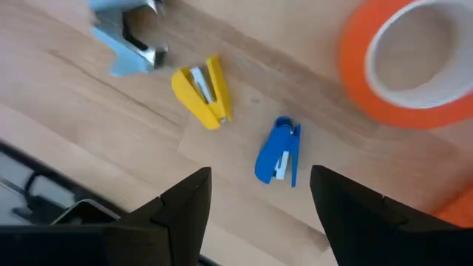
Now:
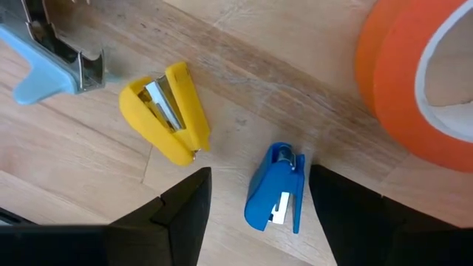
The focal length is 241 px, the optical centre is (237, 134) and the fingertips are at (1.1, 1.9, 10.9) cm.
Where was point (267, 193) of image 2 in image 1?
[271, 152]
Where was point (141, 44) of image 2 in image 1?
[187, 42]
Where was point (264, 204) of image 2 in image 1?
[269, 162]
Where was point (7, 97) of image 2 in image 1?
[84, 79]
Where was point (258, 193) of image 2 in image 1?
[265, 152]
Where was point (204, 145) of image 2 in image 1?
[228, 114]
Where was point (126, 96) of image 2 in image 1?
[177, 76]
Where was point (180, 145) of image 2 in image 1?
[211, 113]
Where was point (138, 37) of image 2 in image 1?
[186, 37]
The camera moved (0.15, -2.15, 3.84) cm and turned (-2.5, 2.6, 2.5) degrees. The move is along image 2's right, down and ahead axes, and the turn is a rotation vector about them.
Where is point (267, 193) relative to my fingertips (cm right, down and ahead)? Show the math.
Match in image 1: (271, 152)
Lens distortion: small
With the camera's turn undone = (271, 152) rotated by (2.5, -2.6, -2.5) degrees = (260, 140)
Parallax in y = 140 - 193 = -53 px
Pixels from centre = 140 - 134 = 6 px
Depth = (focal length * move down - pixels from centre * move ahead) / parallax = (241 * (-2.15) - 6 * 3.84) / (-53) = (-518.15 - 23.04) / (-53) = -541.19 / (-53) = 10.2 cm
Right of the camera = (x - centre x) * depth / focal length = (267 - 237) * 10.2 / 241 = 1.3 cm
Down from the camera = (y - centre y) * depth / focal length = (193 - 134) * 10.2 / 241 = 2.5 cm
From the fingertips = (right, down, depth) - fingertips = (1.3, 2.5, 10.2) - (1.1, 1.9, 10.9) = (0.2, 0.6, -0.7) cm
Between the fingers? yes
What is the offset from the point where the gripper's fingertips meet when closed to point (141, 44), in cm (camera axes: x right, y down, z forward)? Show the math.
Match in image 1: (187, 42)
Lens distortion: small
With the camera's turn undone = (187, 42) rotated by (2.5, -2.6, -2.5) degrees = (170, 31)
Parallax in x = 170 - 141 = 29 px
Pixels from centre = 170 - 237 = -67 px
Depth = (focal length * move right - pixels from centre * move ahead) / parallax = (241 * 0.15 - (-67) * 3.84) / 29 = (36.15 - (-257.28)) / 29 = 293.43 / 29 = 10.1 cm
Right of the camera = (x - centre x) * depth / focal length = (141 - 237) * 10.1 / 241 = -4.0 cm
Down from the camera = (y - centre y) * depth / focal length = (44 - 134) * 10.1 / 241 = -3.8 cm
From the fingertips = (right, down, depth) - fingertips = (-4.0, -3.8, 10.1) - (1.1, 1.9, 10.9) = (-5.1, -5.7, -0.8) cm
Between the fingers? no
